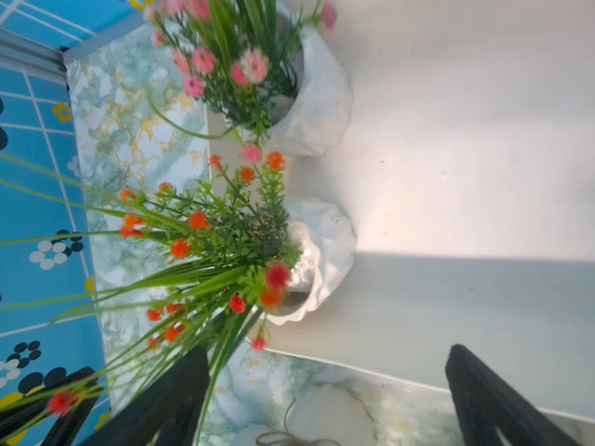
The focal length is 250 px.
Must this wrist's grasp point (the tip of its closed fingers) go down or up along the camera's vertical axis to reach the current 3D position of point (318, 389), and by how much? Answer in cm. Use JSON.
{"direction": "down", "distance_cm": 11.5}

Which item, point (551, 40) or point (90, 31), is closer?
point (551, 40)

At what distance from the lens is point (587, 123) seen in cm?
15.1

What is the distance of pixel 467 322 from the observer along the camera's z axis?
0.197m

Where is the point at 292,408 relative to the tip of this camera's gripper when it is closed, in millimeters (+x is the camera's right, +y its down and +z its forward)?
(-14, 142, 184)

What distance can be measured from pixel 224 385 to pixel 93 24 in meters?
0.525

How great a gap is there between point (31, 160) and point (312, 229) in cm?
55.7

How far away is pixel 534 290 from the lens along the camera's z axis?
174 mm

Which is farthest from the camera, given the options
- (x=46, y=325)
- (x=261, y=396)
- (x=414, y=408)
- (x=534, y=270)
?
(x=46, y=325)

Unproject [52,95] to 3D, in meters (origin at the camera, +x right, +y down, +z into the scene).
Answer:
(-0.431, -0.212, 0.482)

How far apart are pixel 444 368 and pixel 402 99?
0.197 m

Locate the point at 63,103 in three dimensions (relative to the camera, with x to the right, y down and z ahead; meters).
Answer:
(-0.421, -0.203, 0.493)

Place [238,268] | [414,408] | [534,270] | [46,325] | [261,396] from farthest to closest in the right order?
[46,325]
[261,396]
[414,408]
[534,270]
[238,268]

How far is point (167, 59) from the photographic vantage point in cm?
32.0

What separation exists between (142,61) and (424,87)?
347 millimetres

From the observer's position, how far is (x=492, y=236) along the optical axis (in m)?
0.183

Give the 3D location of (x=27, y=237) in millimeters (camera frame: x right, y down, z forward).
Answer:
(-457, 23, 473)

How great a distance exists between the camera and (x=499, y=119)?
0.174m

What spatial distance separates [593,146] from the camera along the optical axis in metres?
0.151

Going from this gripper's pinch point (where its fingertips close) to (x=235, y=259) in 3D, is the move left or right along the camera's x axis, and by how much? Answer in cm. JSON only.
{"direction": "left", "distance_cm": 4.5}

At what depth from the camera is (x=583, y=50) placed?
148 millimetres

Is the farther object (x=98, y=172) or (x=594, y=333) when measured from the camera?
(x=98, y=172)

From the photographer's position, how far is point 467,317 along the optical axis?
0.646ft

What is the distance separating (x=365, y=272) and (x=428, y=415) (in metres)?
0.132

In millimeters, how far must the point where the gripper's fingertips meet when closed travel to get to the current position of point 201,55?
136

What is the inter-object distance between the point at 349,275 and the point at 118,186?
0.359 m

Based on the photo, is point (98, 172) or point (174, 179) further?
point (98, 172)
